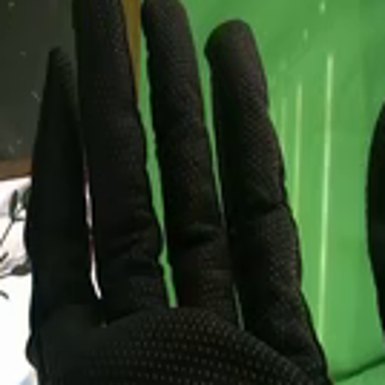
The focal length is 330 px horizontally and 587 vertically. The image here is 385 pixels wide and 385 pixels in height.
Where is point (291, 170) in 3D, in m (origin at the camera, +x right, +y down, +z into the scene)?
(0.387, -0.048, 1.290)

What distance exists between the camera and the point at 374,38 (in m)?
1.08

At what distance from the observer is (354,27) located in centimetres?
108.8

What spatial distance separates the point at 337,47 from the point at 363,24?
0.09m

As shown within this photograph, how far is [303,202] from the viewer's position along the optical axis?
1299 millimetres

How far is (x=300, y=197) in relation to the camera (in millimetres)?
1299

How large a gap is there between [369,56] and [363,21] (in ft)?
0.24

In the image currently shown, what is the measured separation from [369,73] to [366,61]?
0.03 meters

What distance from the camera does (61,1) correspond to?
273 mm

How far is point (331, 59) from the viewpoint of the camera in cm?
114.4

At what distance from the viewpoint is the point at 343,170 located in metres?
1.25

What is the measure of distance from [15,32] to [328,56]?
1.12 m

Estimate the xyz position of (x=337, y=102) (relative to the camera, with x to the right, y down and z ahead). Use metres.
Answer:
(0.521, -0.184, 1.182)

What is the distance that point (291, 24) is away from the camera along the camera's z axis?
1.15 meters

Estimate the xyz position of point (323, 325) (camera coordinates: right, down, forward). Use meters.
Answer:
(0.517, 0.298, 1.325)

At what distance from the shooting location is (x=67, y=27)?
282 millimetres
